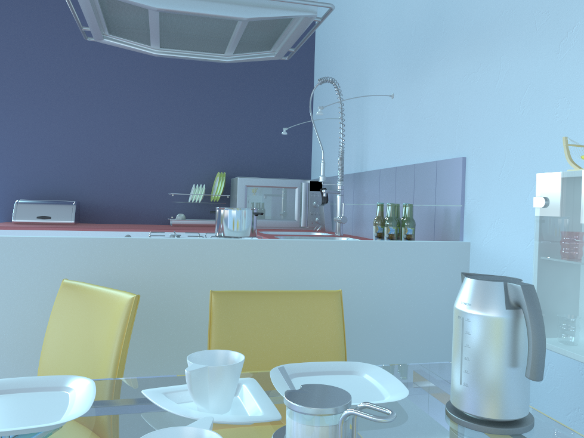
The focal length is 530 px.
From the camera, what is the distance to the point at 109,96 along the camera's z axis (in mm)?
3723

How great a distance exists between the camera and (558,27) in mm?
1550

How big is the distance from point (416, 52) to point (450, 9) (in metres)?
0.30

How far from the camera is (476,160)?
1.94m

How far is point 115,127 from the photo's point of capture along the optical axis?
374cm

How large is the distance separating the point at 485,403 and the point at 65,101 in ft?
11.8

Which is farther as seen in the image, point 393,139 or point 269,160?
point 269,160

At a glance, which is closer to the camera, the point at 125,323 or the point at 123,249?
the point at 125,323

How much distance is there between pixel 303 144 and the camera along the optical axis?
13.4 feet

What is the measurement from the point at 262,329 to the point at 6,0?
337 cm

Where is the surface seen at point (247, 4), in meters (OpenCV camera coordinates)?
(-0.15, -0.72, 1.76)

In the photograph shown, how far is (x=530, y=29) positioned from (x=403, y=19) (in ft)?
3.26

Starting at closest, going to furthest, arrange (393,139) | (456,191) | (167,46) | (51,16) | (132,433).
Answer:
(132,433), (456,191), (167,46), (393,139), (51,16)

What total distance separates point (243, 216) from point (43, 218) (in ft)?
6.59

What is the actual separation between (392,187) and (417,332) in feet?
2.92

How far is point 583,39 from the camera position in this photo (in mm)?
1453

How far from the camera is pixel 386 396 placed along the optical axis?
90cm

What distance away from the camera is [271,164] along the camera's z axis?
4.02 m

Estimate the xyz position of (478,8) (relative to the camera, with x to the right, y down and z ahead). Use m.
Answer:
(0.69, -0.78, 1.95)

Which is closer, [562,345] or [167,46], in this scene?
[562,345]

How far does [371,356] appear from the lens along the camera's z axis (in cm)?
189

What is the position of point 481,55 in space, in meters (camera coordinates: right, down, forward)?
(0.69, -0.59, 1.92)

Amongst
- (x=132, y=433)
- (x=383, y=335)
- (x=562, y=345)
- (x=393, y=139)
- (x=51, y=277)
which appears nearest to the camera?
(x=132, y=433)
